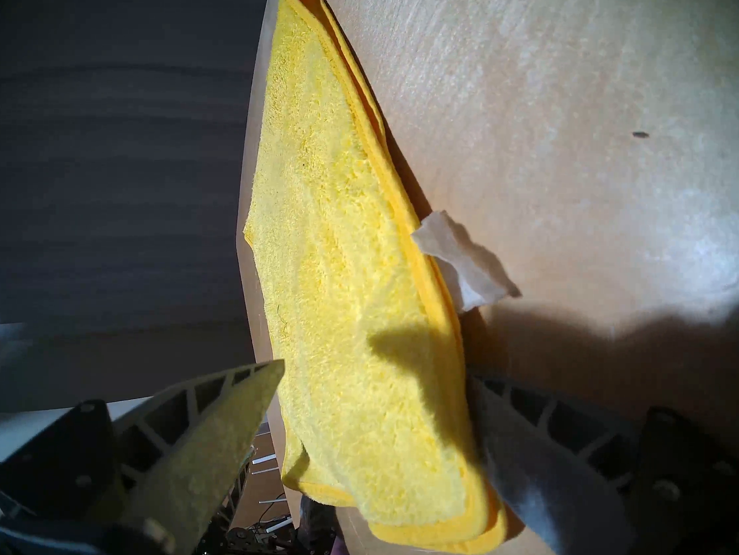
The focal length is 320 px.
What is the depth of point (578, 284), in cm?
7.6
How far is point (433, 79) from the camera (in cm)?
11.3
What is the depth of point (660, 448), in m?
0.048
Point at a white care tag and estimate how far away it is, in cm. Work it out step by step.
Position in the image: (463, 267)
Opposite edges: (442, 275), (486, 248)
Size in the image = √((486 - 442)² + (275 - 248)²) = 52 px
Physical size ≈ 1.7 cm
Depth = focal length × physical size / size in the image = 320 × 1.7 / 52 = 10.5 cm
